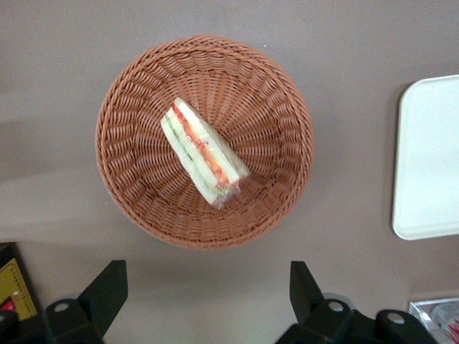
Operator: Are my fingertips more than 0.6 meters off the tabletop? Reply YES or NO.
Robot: NO
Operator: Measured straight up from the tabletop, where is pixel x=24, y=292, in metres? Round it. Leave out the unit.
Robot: 0.02
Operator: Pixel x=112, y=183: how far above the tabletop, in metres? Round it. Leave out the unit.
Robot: 0.05
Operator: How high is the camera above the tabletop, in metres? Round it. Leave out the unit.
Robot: 0.42
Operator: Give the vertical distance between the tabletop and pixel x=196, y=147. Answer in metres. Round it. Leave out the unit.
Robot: 0.09
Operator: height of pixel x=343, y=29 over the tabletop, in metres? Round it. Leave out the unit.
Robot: 0.00
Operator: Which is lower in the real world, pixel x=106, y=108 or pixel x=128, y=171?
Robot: pixel x=128, y=171
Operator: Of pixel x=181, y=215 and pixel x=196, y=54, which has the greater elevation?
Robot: pixel x=196, y=54
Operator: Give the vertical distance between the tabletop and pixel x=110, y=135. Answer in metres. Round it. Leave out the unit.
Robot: 0.05
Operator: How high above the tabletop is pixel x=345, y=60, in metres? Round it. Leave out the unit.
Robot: 0.00
